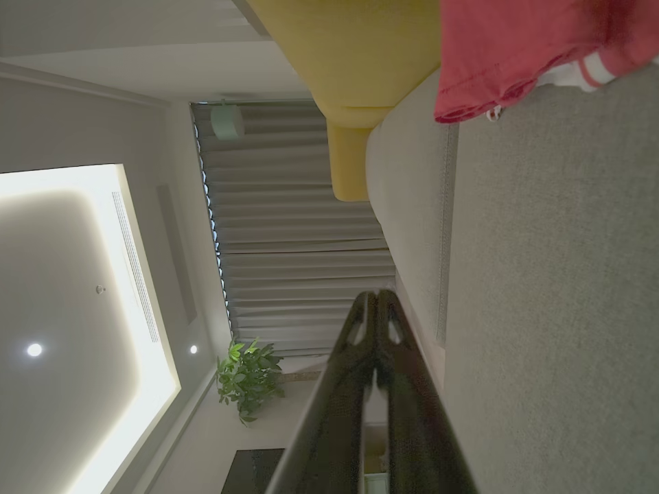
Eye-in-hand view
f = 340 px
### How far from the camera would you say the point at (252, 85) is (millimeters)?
2772 mm

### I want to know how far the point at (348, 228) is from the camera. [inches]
150.4 in

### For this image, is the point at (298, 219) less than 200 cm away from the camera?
no

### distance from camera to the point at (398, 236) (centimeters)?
91.0 cm

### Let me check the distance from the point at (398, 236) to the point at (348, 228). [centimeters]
291.6 cm

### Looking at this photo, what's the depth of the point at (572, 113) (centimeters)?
15.5 cm

